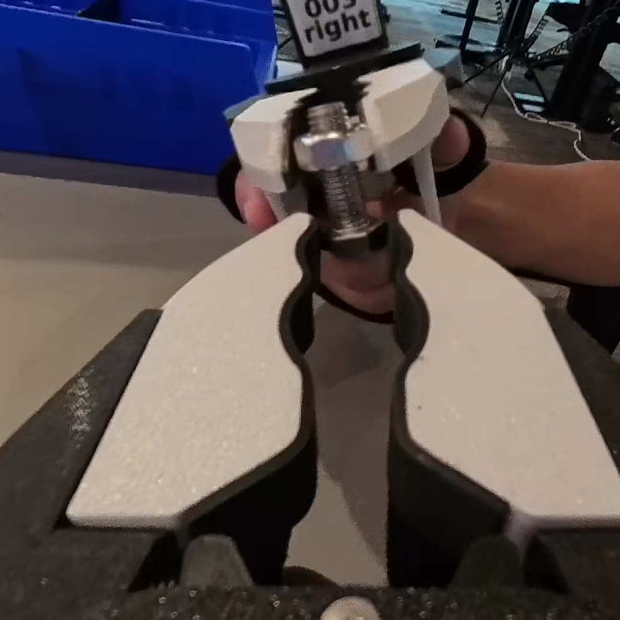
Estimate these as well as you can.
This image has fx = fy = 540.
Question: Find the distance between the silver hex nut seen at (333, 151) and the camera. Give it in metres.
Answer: around 0.126 m

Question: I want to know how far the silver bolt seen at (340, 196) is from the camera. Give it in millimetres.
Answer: around 132 mm

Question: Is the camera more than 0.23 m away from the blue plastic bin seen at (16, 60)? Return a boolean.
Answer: true

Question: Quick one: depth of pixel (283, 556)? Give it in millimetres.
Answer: around 205 mm

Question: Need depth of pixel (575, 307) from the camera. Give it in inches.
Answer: around 20.4 in

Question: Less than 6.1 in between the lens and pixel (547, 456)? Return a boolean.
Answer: true

